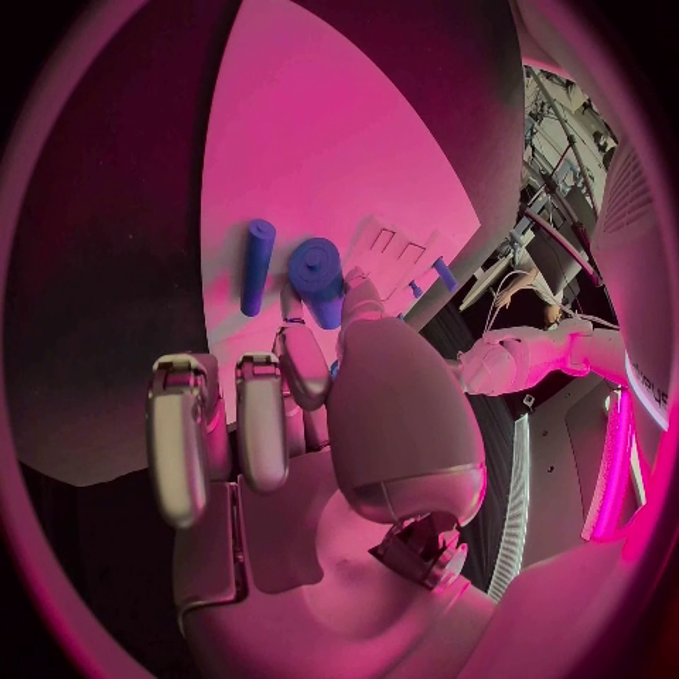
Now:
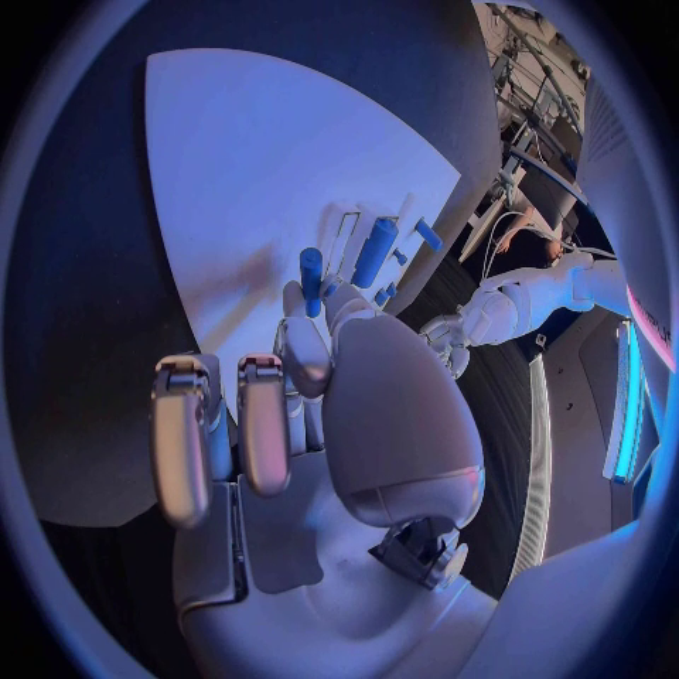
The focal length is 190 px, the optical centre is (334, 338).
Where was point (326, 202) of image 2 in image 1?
[366, 212]
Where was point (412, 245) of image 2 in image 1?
[426, 281]
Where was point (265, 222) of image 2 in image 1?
[308, 209]
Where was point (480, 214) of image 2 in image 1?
[485, 268]
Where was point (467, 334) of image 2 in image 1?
[466, 381]
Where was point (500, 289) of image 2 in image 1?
[501, 343]
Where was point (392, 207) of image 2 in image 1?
[421, 236]
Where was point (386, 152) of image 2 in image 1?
[428, 182]
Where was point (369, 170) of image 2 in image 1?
[410, 195]
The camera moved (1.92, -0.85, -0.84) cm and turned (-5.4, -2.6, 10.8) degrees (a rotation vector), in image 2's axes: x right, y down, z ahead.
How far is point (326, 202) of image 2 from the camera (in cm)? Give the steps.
In image 1: (366, 212)
Lens distortion: too large to triangulate
Estimated depth ≈ 12.2 cm
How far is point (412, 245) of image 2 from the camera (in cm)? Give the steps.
In image 1: (426, 281)
Lens distortion: too large to triangulate
Estimated depth ≈ 28.8 cm
